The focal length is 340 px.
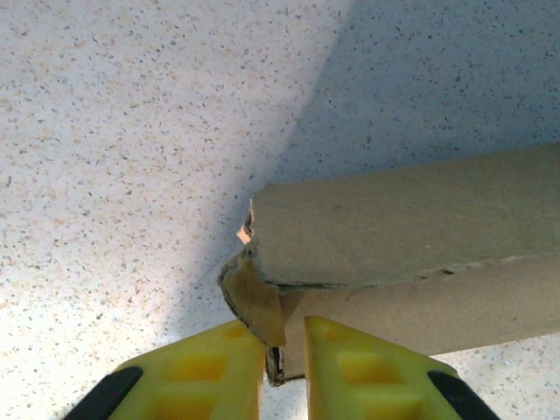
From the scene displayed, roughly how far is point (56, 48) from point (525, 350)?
440mm

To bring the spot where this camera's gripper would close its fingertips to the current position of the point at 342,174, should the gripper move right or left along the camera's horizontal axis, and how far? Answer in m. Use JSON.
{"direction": "right", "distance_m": 0.047}

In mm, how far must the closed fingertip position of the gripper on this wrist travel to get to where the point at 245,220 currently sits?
172

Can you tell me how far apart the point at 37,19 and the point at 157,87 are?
95mm

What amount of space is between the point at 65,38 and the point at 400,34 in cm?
24.8

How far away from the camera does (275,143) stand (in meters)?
0.26

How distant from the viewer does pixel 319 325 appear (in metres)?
0.08

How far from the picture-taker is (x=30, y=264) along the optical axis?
0.25 meters

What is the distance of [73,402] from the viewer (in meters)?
0.26

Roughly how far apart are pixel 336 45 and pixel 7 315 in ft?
1.05

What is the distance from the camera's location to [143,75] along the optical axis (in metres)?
0.25

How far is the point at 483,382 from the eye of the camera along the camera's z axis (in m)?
0.28

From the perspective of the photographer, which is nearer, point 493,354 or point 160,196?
point 160,196

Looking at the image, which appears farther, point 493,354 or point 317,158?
point 493,354

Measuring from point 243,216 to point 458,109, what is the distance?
18.8cm

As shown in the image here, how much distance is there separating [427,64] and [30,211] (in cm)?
32.1

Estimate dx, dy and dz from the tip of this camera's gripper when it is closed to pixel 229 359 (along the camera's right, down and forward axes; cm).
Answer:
(-1.2, -0.4, -2.4)

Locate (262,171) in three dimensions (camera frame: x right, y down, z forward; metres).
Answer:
(-0.013, -0.029, 0.260)

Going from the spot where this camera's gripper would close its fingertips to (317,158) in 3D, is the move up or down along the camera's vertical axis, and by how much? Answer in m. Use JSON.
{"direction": "up", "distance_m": 0.073}

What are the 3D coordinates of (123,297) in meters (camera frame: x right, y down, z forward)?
(-0.119, 0.067, 0.259)

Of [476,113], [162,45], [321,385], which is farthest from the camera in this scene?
[476,113]

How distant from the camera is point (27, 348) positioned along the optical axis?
256 millimetres

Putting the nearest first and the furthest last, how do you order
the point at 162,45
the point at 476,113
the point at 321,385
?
the point at 321,385 → the point at 162,45 → the point at 476,113

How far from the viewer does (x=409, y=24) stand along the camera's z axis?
10.19 inches

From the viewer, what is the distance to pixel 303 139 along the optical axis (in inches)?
10.23

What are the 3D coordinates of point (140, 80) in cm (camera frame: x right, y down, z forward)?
(-10.2, -9.4, 24.8)

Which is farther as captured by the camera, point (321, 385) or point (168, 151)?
point (168, 151)
